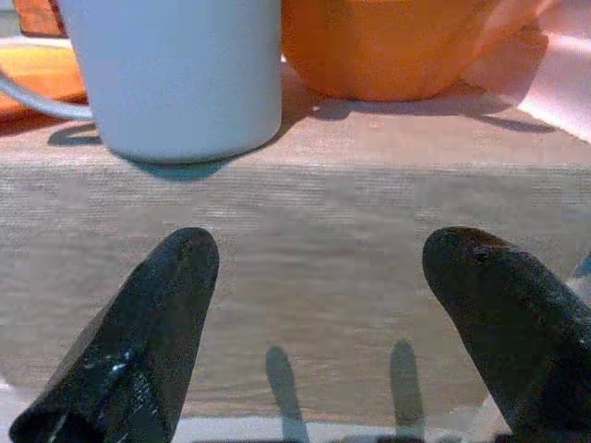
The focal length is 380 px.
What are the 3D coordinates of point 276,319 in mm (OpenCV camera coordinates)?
(-9, 50, 179)

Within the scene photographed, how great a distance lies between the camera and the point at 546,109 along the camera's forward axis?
0.587 feet

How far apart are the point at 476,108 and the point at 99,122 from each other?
17.1cm

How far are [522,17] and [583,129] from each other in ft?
0.178

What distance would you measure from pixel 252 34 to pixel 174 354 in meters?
0.096

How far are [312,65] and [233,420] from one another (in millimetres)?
232

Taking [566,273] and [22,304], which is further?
[22,304]

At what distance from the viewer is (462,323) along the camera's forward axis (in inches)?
3.47

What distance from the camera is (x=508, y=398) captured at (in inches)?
2.86

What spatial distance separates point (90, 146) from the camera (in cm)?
14.3

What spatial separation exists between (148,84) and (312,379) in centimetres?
17.4

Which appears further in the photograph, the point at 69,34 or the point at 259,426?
the point at 259,426

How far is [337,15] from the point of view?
163 mm

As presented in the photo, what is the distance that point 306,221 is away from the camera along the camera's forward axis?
144 millimetres

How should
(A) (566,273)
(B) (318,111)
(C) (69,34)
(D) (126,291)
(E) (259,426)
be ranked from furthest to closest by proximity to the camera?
(E) (259,426) → (B) (318,111) → (A) (566,273) → (C) (69,34) → (D) (126,291)

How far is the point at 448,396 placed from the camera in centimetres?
21.3

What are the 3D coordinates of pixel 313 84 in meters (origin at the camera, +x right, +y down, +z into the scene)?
(0.011, -0.076, 0.214)

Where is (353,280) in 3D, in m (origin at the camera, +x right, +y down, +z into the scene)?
(0.025, 0.027, 0.160)

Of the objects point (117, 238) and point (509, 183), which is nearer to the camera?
point (509, 183)

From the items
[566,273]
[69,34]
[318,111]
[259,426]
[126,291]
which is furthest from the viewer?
[259,426]

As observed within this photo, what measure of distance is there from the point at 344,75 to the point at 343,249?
0.098 meters

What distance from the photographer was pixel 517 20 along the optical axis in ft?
0.522

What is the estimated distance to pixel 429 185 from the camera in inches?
5.28
